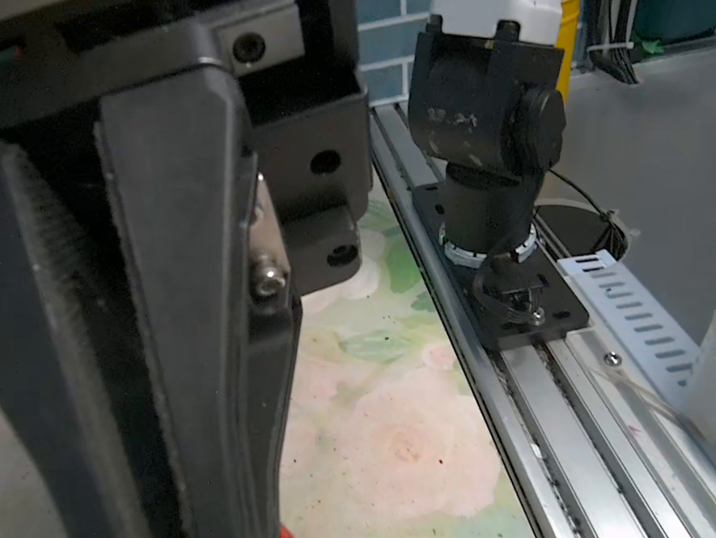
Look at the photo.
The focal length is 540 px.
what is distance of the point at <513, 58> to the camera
304 mm
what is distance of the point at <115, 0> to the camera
89 mm
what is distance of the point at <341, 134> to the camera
111 mm
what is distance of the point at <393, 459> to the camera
296 mm
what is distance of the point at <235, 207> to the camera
77 mm
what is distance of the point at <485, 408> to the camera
330 mm
